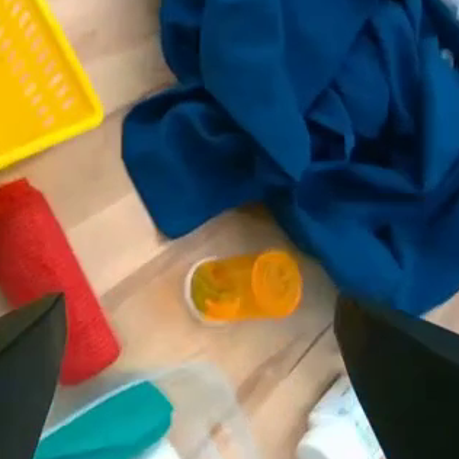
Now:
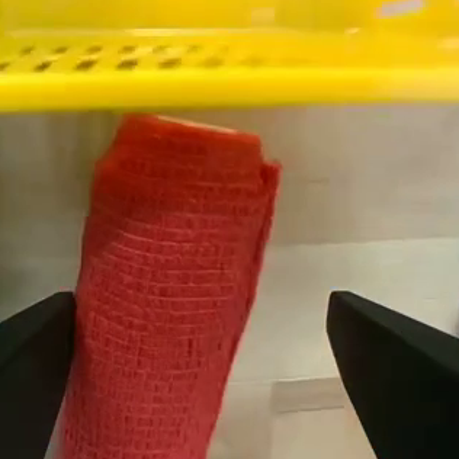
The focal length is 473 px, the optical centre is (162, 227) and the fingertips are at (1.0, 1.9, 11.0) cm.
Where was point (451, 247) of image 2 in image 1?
[130, 199]
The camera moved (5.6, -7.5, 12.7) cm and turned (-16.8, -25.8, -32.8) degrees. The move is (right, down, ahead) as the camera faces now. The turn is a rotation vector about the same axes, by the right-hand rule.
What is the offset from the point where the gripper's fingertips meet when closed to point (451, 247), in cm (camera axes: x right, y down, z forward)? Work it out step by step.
In image 1: (130, 199)
Lens distortion: small
With the camera's turn undone = (130, 199) rotated by (16.8, 25.8, 32.8) degrees = (415, 102)
Parallax in y = 102 - 247 = -145 px
Pixels from centre = 102 - 227 = -125 px
Depth = (focal length × move down - pixels from centre × move ahead) / parallax = (473 × (-7.5) - (-125) × 12.7) / (-145) = (-3547.5 - (-1587.5)) / (-145) = -1960 / (-145) = 13.5 cm
Right of the camera = (x - centre x) × depth / focal length = (451 - 162) × 13.5 / 473 = 8.2 cm
Down from the camera = (y - centre y) × depth / focal length = (247 - 227) × 13.5 / 473 = 0.6 cm
From the fingertips = (right, down, depth) - fingertips = (8.2, 0.6, 13.5) - (1.0, 1.9, 11.0) = (7.2, -1.3, 2.5) cm
If I closed now, would that point be between the fingertips? no
